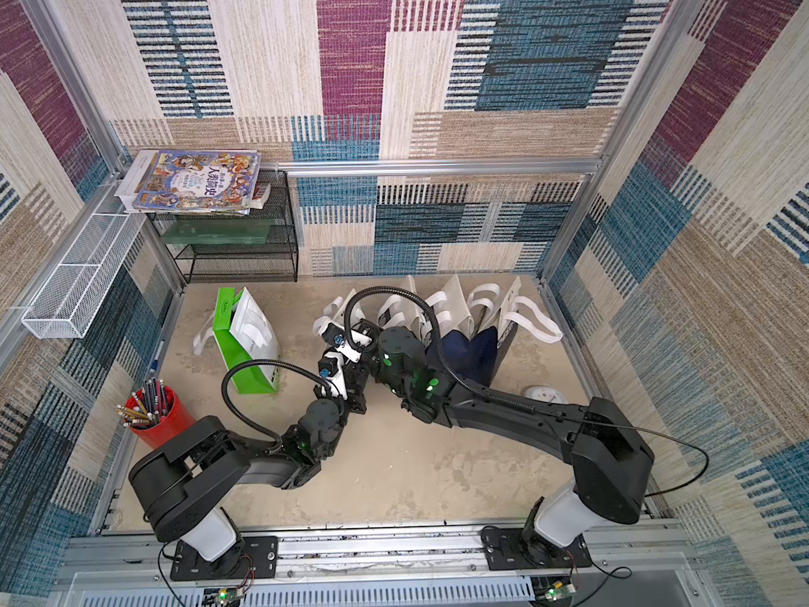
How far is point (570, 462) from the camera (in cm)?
45.0
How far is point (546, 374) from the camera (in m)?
1.010
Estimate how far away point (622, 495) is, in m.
0.435
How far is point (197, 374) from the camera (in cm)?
102.0
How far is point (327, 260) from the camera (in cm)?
122.1
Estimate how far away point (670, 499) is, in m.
0.799
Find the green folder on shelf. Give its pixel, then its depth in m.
(201, 231), 1.000 m
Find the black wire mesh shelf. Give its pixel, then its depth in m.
(262, 244), 0.963 m
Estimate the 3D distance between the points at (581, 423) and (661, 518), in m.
0.622
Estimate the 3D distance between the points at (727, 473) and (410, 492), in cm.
57.0
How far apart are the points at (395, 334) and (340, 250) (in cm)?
63.2
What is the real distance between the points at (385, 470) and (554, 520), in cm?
34.9
